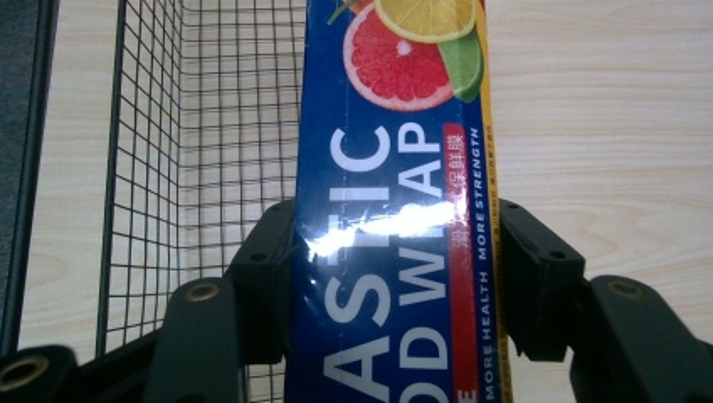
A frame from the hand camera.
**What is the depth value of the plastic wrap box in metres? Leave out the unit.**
0.080

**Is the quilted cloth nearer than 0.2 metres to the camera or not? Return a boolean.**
not visible

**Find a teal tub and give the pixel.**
not visible

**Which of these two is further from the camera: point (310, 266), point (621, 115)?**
point (621, 115)

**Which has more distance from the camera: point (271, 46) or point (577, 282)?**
point (271, 46)

